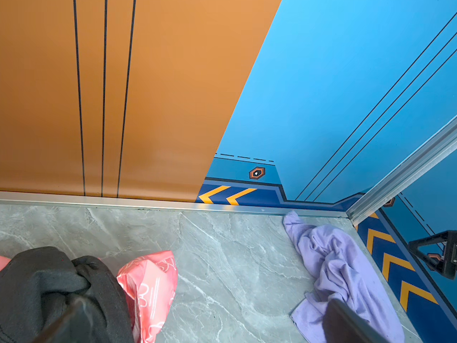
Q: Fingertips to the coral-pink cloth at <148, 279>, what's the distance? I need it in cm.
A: approx 28 centimetres
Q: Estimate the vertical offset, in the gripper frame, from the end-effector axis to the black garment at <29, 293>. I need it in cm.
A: The gripper's vertical error to the black garment at <29, 293>, expressed in its own frame, is 16 centimetres down.
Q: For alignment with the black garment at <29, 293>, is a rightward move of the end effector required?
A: no
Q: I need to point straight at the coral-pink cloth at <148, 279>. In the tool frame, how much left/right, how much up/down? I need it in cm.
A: The gripper should go 9 centimetres to the left and 19 centimetres down.
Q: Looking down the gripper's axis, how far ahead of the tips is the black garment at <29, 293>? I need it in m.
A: 0.14 metres more.
